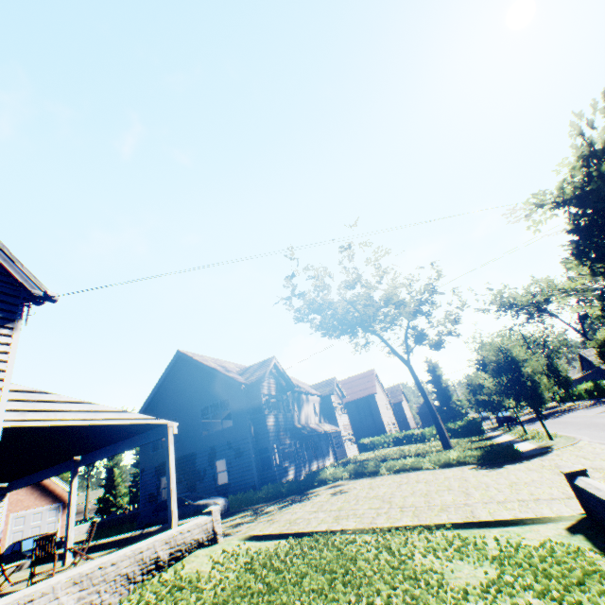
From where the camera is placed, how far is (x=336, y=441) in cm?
3297

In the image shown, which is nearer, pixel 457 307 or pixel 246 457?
pixel 246 457

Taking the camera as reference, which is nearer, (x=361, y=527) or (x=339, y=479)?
(x=361, y=527)

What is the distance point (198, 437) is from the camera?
72.1 feet

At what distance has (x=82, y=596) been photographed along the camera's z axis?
6.69 meters

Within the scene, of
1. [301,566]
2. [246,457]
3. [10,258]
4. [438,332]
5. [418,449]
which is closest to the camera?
[301,566]

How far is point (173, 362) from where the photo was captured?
24.6 m

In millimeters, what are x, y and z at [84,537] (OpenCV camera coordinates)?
(-18120, 19535, 25156)

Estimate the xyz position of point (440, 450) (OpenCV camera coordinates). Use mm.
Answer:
(11254, 12104, 24750)

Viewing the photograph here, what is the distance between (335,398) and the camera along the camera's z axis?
117 ft

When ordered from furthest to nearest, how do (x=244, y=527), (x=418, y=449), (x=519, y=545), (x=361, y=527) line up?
(x=418, y=449) > (x=244, y=527) > (x=361, y=527) > (x=519, y=545)

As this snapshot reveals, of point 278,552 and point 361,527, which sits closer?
point 278,552

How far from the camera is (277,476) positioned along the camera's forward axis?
63.2ft

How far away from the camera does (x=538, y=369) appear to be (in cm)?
1817

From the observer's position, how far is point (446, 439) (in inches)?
986

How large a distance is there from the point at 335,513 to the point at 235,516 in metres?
7.18

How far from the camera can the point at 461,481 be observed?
1245 cm

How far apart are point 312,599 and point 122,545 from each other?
1003 cm

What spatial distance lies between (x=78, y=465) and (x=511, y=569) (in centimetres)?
1452

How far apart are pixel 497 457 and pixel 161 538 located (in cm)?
1593

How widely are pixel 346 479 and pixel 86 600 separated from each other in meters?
14.3

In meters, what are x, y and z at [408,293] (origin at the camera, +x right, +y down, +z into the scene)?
(11.89, -1.00, 33.81)

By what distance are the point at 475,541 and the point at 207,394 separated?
19.5 metres
